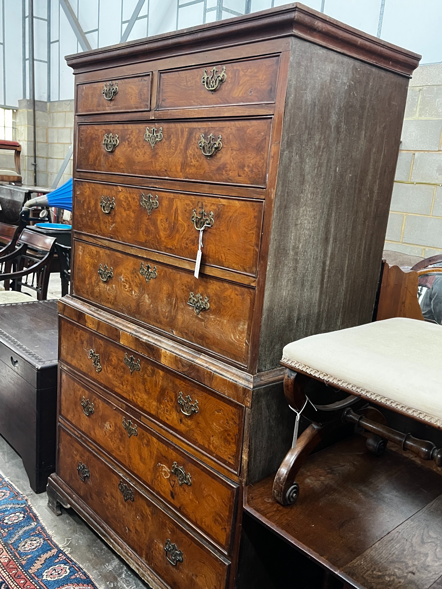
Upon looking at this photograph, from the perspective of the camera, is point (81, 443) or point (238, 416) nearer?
point (238, 416)

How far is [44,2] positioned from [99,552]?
9069 mm

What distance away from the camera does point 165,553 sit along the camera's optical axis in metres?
1.68

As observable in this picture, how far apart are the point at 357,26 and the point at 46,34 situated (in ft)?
21.4

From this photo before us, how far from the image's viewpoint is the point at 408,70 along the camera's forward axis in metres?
1.50

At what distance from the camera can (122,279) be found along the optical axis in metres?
1.80

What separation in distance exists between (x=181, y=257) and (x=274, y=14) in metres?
0.70

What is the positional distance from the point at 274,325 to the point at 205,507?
1.98ft

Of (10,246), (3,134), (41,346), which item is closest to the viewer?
(41,346)

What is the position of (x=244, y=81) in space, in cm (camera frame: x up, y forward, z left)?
(55, 129, -6)

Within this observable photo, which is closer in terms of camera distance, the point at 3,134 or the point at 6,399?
the point at 6,399

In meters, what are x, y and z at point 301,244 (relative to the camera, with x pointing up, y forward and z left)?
(0.14, 1.37, -0.22)

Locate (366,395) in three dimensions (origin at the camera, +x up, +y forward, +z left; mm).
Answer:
(-224, 1105, -323)

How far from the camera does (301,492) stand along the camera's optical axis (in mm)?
1424

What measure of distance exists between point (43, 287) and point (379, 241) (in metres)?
2.86

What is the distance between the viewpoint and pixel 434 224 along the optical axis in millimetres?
3514

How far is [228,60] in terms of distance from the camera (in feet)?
4.33

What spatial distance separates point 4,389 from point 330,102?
85.9 inches

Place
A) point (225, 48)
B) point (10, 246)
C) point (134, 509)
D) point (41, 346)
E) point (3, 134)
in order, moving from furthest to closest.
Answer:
point (3, 134) → point (10, 246) → point (41, 346) → point (134, 509) → point (225, 48)

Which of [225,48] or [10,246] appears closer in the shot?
[225,48]

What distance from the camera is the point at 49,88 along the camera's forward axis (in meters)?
8.68

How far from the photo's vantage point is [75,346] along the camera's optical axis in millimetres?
2057

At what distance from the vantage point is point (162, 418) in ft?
5.41
